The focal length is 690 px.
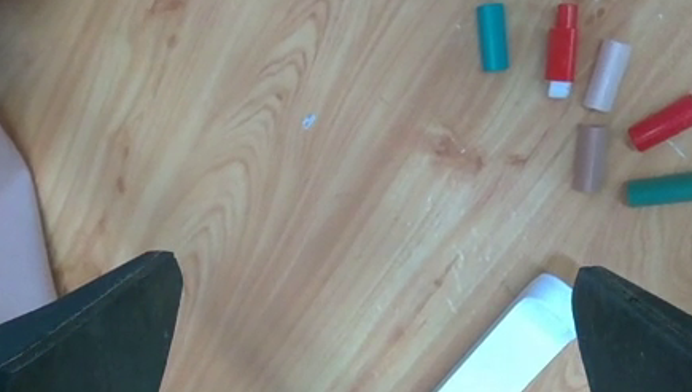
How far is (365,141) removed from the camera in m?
0.354

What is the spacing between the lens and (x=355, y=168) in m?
0.360

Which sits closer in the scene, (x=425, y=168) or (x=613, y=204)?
(x=613, y=204)

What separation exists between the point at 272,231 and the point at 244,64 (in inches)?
3.67

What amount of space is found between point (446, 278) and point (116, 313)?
0.252 metres

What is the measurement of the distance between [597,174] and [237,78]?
0.639ft

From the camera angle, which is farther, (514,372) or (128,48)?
(128,48)

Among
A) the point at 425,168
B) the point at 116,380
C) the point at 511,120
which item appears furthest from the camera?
the point at 425,168

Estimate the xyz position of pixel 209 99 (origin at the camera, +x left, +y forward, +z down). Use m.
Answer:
(0.076, 0.387, -0.054)

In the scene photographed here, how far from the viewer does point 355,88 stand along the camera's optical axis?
0.351 m

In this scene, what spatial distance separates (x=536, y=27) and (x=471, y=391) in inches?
6.94

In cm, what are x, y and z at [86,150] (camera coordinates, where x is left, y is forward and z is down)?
(16.0, 43.0, -2.8)

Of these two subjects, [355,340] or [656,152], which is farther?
[355,340]

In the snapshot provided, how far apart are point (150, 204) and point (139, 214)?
0.038ft

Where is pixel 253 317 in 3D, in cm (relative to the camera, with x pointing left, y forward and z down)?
(5.3, 40.5, 7.1)

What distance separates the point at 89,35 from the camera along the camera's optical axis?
0.412 metres

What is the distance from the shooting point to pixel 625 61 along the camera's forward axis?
11.46 inches

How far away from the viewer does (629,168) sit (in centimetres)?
30.5

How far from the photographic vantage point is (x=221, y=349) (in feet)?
1.377

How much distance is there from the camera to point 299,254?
384 mm

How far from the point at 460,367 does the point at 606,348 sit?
221 mm

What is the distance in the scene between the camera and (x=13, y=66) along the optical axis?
0.440m

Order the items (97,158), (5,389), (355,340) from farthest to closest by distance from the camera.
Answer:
(97,158) > (355,340) > (5,389)
